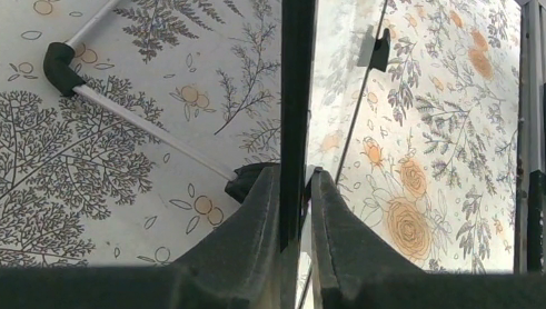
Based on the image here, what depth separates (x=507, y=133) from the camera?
1.475 feet

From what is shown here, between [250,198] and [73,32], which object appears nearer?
[250,198]

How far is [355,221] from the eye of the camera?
3.94 inches

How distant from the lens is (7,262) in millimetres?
180

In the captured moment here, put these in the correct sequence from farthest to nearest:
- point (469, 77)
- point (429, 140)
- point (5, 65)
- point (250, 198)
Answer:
point (469, 77) > point (429, 140) > point (5, 65) > point (250, 198)

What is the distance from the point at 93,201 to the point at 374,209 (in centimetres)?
16.7

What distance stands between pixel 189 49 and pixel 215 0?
0.047 metres

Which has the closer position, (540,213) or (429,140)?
(429,140)

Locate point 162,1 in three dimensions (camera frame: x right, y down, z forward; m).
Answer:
(-0.062, -0.087, 0.270)

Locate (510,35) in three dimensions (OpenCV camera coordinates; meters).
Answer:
(0.300, -0.150, 0.572)

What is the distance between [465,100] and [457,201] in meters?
0.119

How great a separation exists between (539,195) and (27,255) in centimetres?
40.8

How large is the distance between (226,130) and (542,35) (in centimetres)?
57.5

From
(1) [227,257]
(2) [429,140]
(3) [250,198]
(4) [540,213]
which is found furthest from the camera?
(4) [540,213]

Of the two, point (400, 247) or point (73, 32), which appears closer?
point (73, 32)

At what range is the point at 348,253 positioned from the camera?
0.271ft

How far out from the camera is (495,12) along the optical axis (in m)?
0.575

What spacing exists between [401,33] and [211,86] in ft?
0.724

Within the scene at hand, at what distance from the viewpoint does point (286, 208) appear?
116mm

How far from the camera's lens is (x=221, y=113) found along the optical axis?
261 millimetres

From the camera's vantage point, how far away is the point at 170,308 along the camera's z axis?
0.033 metres

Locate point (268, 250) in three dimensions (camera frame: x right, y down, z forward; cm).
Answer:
(-0.1, 1.7, 8.6)

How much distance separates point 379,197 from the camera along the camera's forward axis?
0.307 metres
